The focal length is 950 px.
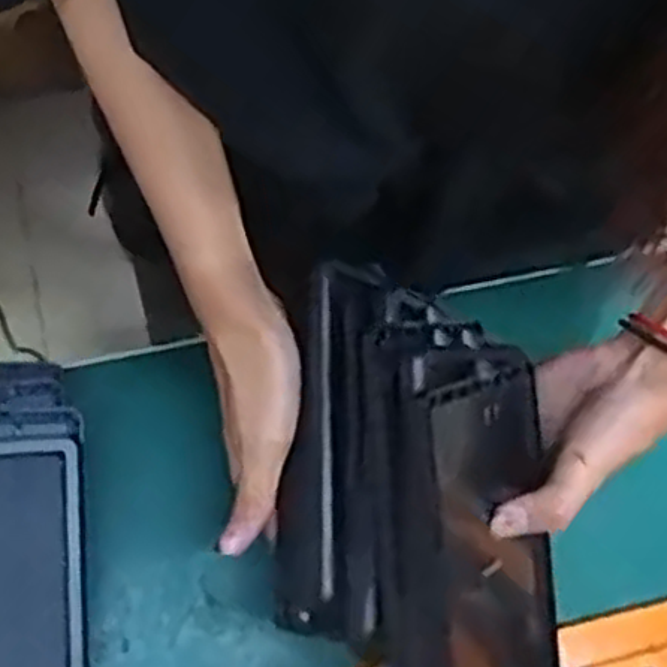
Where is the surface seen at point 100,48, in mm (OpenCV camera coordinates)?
(-101, -124, 393)

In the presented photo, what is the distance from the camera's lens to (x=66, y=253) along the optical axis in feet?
4.602

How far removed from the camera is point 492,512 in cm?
46.5

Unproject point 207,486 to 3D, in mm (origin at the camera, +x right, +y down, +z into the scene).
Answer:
(-78, 90, 576)

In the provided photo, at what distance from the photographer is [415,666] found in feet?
1.391

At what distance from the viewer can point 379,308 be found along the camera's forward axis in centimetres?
46.8

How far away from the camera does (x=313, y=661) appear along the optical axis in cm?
54.2

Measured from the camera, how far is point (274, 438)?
457 millimetres

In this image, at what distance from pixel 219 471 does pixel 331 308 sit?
164 mm

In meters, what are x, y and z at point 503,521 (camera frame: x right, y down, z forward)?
(0.072, 0.082, 0.460)

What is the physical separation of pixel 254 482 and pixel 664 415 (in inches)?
7.80

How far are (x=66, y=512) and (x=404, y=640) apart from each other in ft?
0.582

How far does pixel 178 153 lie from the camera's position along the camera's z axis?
42.1 centimetres

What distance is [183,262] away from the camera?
1.448ft

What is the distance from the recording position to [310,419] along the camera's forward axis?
45.6 cm
